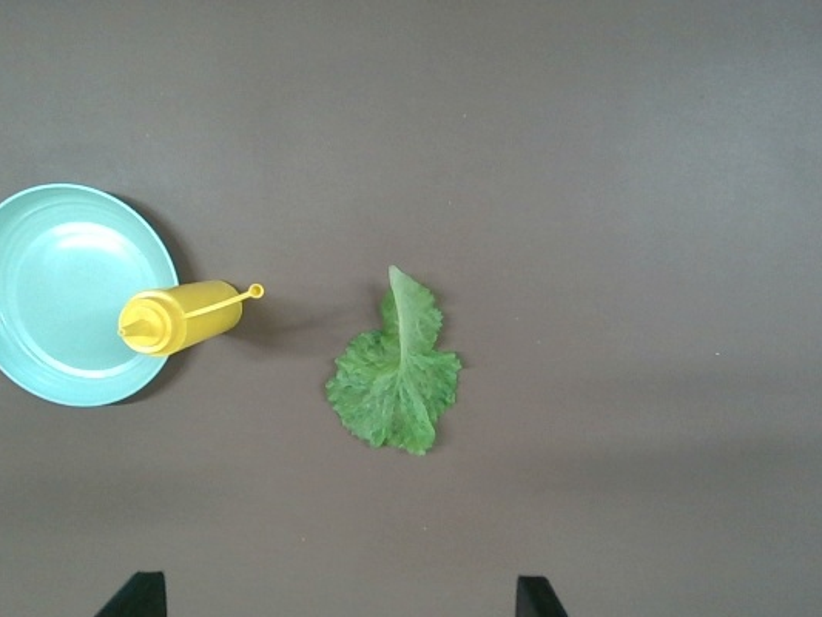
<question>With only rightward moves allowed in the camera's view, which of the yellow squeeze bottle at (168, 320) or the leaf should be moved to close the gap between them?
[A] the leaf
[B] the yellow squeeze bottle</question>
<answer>[B] the yellow squeeze bottle</answer>
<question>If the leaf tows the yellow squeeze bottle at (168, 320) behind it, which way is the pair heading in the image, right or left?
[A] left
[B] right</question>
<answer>[B] right</answer>
